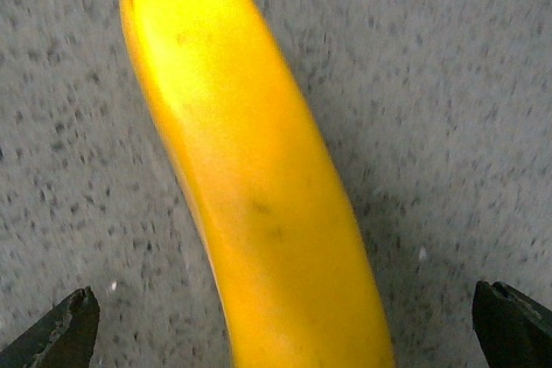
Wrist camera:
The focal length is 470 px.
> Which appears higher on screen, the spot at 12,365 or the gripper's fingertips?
The gripper's fingertips are higher in the frame.
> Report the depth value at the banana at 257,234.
Around 86 millimeters.
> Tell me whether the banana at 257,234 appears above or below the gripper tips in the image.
In the image, the banana at 257,234 is above the gripper tips.
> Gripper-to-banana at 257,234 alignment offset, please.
Roughly 3 millimeters to the left and 20 millimeters up.
